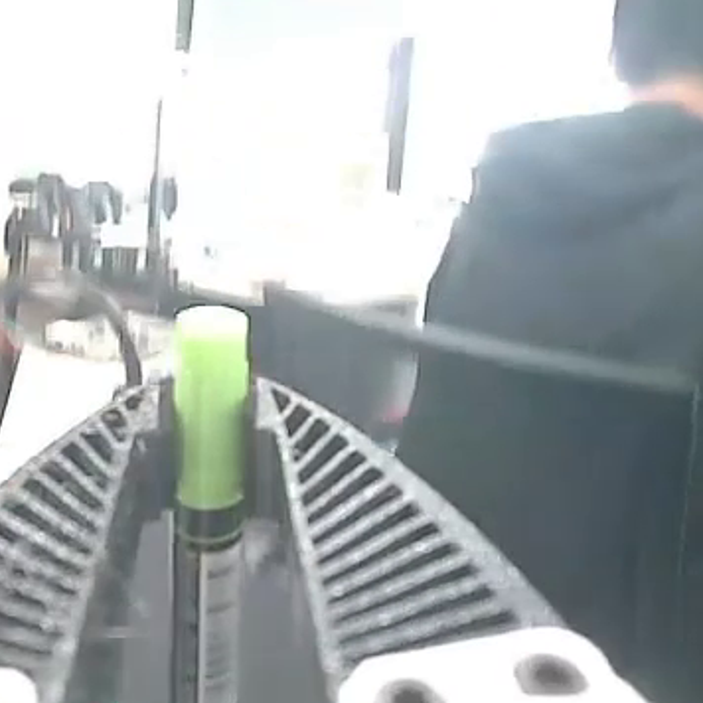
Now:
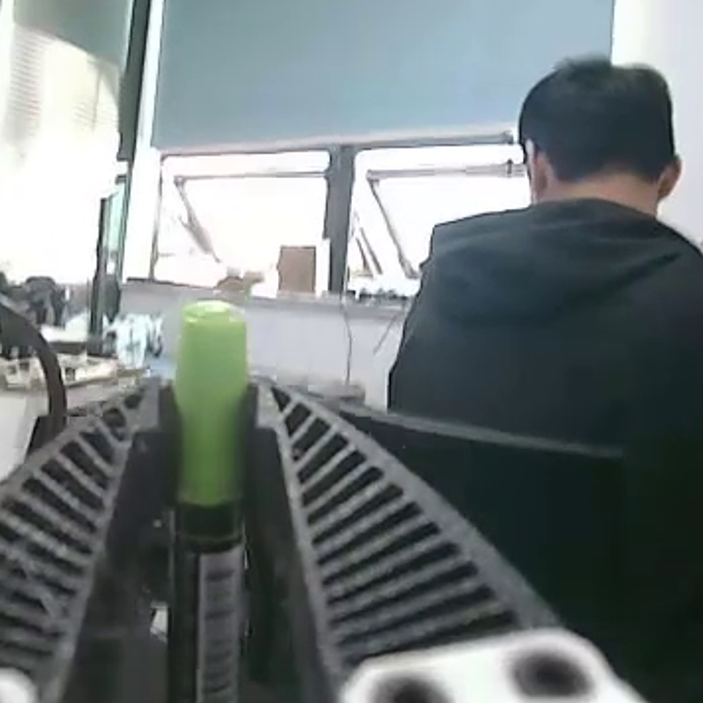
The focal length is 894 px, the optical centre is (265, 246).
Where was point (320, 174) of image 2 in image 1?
[380, 63]
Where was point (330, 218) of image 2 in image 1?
[390, 110]
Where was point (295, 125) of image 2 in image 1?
[354, 11]
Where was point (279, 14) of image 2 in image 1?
out of view
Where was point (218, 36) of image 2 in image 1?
out of view
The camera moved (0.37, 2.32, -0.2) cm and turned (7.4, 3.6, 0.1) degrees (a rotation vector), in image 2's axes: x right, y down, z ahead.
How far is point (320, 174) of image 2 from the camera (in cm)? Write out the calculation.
In image 1: (380, 63)
Lens distortion: small
With the camera's turn undone = (380, 63) rotated by (-7.4, -3.6, -0.1) degrees = (321, 181)
Shift in y = 181 - 174 = 7 px, too small to triangulate
Depth by eye ≈ 279.7 cm
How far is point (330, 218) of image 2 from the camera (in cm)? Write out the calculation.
In image 1: (390, 110)
Lens distortion: small
With the camera's turn undone = (390, 110) rotated by (-7.4, -3.6, -0.1) degrees = (332, 227)
Shift in y = 227 - 218 = 9 px, too small to triangulate
Depth by eye ≈ 276.5 cm
